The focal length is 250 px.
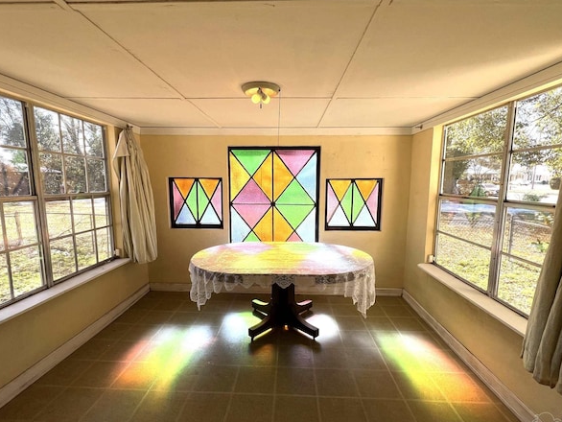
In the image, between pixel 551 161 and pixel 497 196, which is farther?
pixel 497 196

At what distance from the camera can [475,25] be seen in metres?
1.08

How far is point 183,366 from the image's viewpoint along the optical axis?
2012 millimetres

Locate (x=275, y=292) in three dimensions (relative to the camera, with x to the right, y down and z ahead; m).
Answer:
(-0.06, 0.83, 2.55)

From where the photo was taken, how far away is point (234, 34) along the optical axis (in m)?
1.14

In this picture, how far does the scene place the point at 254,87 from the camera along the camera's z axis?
168cm

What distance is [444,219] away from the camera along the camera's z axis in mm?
2654

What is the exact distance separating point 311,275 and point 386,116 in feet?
5.96

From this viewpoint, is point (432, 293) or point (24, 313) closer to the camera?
point (24, 313)

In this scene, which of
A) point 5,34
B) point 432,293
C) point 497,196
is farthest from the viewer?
point 432,293

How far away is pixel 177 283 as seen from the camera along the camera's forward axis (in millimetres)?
3431

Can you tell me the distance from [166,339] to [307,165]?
248 cm

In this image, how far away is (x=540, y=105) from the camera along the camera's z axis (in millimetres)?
1702

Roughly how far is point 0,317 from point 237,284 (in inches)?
60.1

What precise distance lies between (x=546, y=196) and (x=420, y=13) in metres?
1.45

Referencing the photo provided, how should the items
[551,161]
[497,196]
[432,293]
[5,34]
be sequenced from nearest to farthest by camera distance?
[5,34], [551,161], [497,196], [432,293]

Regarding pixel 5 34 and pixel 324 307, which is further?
pixel 324 307

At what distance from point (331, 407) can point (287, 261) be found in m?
1.09

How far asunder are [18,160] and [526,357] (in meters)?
3.43

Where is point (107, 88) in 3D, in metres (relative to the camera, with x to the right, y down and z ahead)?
(-1.25, -0.88, 1.83)

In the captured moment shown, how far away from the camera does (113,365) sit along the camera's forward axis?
2.01 meters

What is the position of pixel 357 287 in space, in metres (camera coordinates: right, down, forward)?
(0.63, 0.64, 2.10)

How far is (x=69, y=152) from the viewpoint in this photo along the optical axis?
7.62 feet
